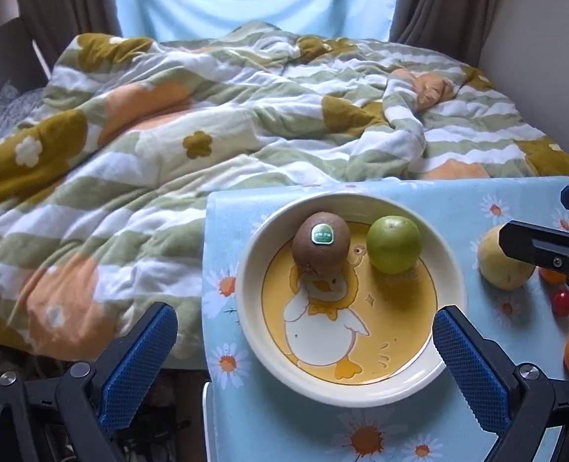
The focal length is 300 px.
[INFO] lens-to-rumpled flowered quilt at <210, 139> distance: 62.5cm
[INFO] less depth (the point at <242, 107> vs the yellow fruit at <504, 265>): the yellow fruit at <504, 265>
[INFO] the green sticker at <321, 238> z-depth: 25.5cm
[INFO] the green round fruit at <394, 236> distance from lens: 24.8cm
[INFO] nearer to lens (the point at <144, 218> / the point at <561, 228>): the point at <561, 228>
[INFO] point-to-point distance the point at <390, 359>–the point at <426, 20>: 144.8cm
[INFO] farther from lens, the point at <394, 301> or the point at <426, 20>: the point at <426, 20>
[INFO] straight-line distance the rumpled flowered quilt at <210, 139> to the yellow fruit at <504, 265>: 58.6cm
